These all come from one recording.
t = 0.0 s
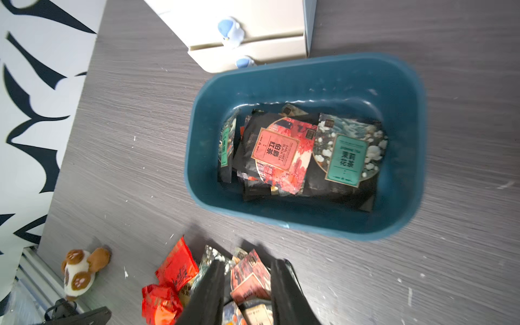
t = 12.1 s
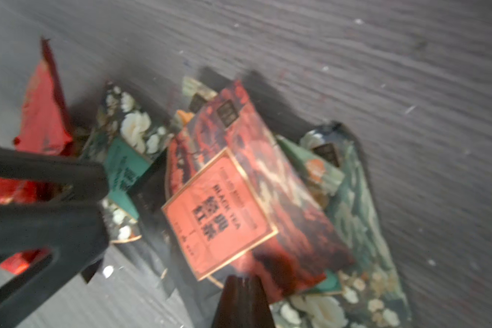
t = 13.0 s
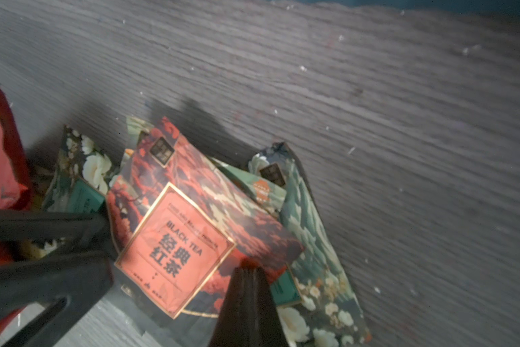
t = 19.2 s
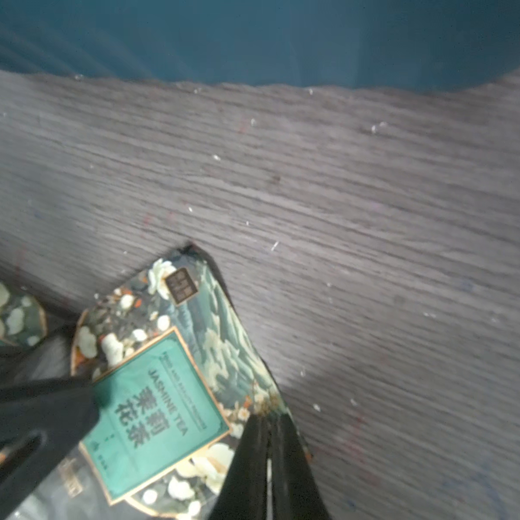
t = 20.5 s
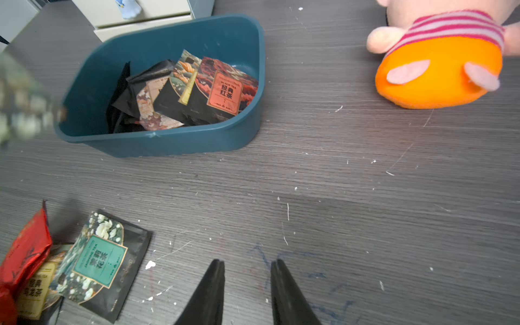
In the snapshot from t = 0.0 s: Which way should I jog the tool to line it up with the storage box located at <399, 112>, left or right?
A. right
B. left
A.
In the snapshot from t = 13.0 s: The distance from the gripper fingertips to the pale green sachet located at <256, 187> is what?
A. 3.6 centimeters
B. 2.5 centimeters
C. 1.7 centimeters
A.
